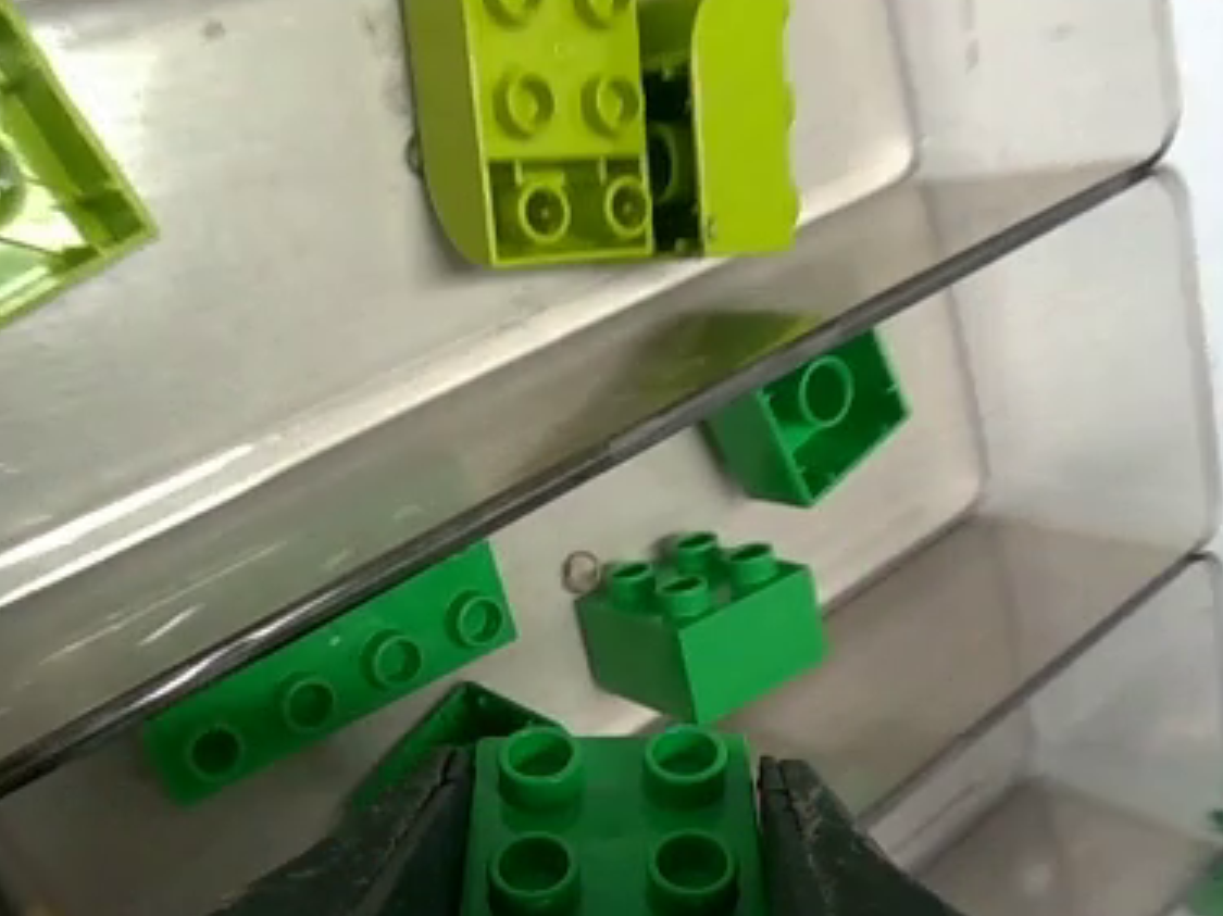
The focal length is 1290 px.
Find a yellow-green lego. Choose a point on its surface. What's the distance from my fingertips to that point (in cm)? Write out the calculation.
Where the fingertips would meet: at (621, 786), depth ~ 14.9 cm
Yellow-green lego: at (520, 24), depth ~ 18.9 cm
Ahead = object depth - fingertip depth = 18.9 - 14.9 = 4.0 cm
Right of the fingertips ~ -1.6 cm
Down from the fingertips ~ -10.8 cm
Straight-line distance = sqrt(ahead**2 + right**2 + down**2) = sqrt(4.0**2 + (-1.6)**2 + (-10.8)**2) = 11.6 cm
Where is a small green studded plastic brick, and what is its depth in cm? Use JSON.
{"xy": [614, 914], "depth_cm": 12.8}
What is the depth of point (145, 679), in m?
0.143
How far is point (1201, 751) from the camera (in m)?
0.294
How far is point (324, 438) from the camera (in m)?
0.208
